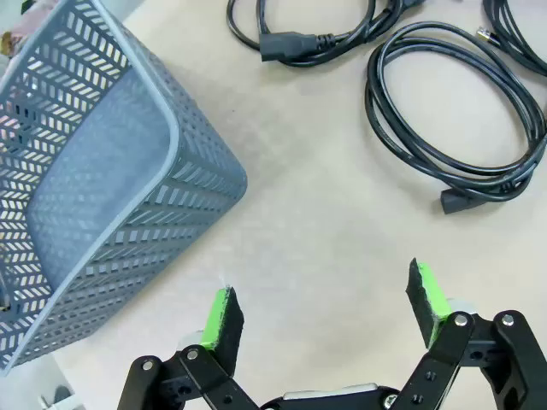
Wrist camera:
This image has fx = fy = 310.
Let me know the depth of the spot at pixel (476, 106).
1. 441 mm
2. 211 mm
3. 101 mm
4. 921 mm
2
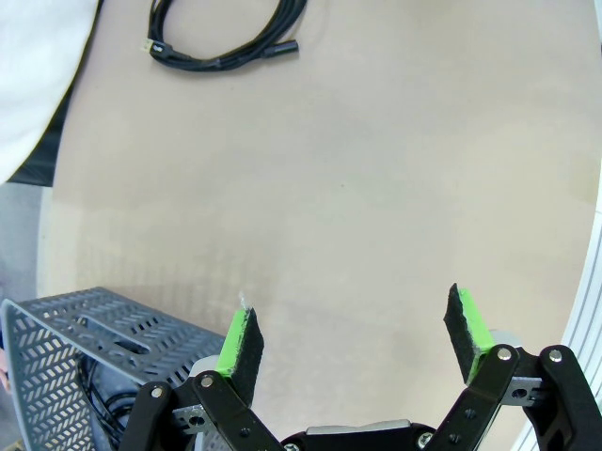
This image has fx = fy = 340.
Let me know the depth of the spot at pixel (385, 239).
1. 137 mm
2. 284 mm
2
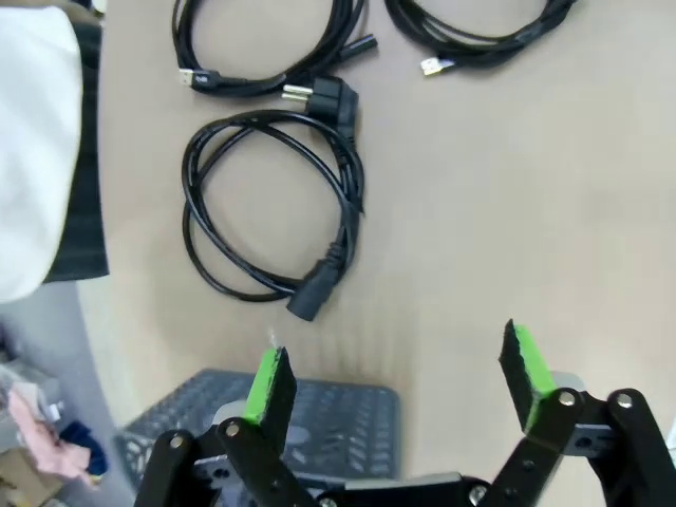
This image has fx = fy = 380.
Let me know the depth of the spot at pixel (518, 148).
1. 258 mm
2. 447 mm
1
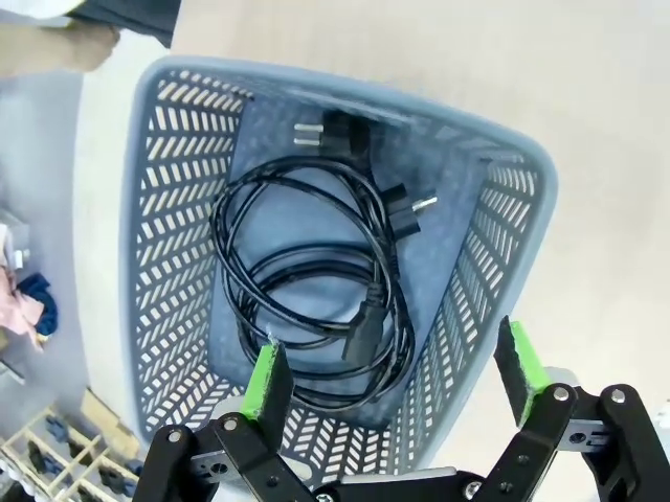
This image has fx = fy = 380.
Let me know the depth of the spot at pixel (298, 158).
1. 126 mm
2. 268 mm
2
